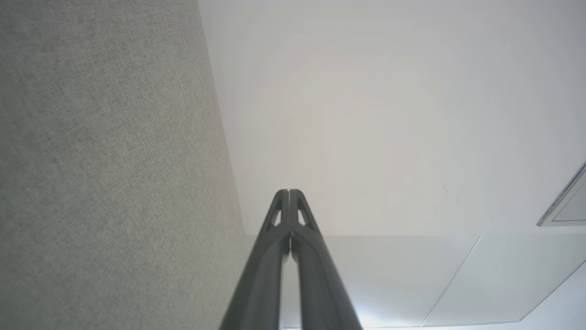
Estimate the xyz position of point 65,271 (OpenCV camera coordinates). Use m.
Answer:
(-0.131, 0.065, 0.123)

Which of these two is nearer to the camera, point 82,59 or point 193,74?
point 82,59

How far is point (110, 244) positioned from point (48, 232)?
4.3 centimetres

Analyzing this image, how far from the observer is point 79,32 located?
131 millimetres

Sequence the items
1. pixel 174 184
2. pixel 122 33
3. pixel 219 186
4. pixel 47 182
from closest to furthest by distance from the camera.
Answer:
pixel 47 182
pixel 122 33
pixel 174 184
pixel 219 186

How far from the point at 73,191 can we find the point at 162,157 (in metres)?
0.083

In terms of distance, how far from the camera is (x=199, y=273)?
0.913ft

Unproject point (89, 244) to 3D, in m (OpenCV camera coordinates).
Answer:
(-0.128, 0.055, 0.138)

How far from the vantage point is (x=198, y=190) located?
273 millimetres

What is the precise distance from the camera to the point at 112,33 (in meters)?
0.155

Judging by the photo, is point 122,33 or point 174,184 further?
point 174,184

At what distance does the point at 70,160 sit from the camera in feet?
0.415

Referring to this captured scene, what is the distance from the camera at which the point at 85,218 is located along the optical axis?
13.6 cm

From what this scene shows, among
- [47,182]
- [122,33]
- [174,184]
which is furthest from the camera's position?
[174,184]

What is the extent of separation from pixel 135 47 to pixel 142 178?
0.106 metres

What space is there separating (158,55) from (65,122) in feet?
0.361

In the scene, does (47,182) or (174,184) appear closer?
(47,182)

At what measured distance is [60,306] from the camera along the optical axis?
12.0 cm

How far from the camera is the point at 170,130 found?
0.220 metres

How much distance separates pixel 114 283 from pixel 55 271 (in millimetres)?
46

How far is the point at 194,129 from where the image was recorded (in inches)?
10.60

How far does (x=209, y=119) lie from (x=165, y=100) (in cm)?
10.0

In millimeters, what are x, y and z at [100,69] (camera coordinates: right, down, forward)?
(-128, -59, 145)
